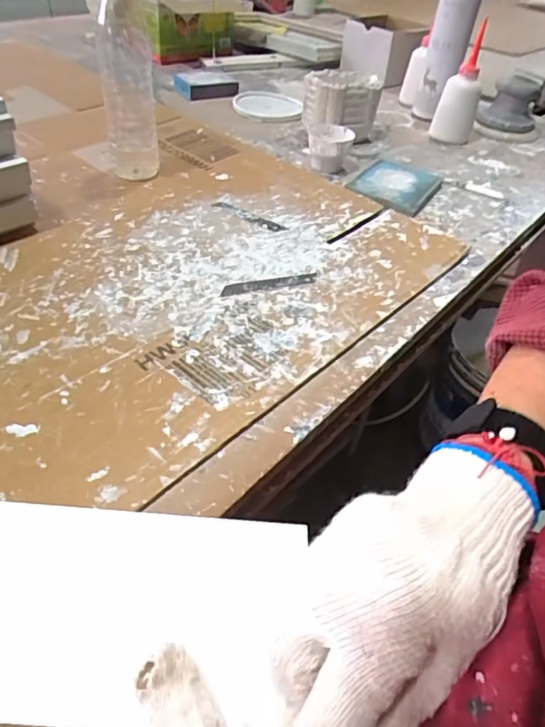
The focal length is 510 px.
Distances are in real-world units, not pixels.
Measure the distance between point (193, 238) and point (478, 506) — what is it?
1.347 ft

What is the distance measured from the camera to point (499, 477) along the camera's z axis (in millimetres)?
236

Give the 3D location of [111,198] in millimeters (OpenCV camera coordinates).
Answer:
(-190, -194, 589)

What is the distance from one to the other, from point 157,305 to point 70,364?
9.7cm

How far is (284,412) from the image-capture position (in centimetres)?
38.5

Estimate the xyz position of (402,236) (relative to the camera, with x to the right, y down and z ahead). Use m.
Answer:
(0.149, -0.145, 0.578)

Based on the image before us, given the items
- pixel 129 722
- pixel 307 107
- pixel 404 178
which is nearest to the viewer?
pixel 129 722

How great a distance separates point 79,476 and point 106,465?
0.018 m

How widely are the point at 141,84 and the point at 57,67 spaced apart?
1.660 feet

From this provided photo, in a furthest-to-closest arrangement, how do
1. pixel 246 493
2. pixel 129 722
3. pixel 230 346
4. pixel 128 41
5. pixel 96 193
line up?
pixel 96 193, pixel 128 41, pixel 230 346, pixel 246 493, pixel 129 722

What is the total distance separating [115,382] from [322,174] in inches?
17.97

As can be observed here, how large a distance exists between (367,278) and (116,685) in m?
0.396

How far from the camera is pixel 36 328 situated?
0.420 meters

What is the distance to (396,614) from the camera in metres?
0.188

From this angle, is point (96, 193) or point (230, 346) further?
point (96, 193)

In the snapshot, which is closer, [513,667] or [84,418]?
[513,667]

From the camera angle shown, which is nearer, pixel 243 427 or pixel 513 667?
pixel 513 667

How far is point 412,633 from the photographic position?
0.188 metres

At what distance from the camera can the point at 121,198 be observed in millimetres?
591

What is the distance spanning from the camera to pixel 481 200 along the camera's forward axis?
68.1 cm

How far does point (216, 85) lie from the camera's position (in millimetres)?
884

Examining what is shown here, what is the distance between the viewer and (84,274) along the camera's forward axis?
0.478 metres

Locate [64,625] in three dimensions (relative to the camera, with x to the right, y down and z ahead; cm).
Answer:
(-10.4, 13.0, 25.6)
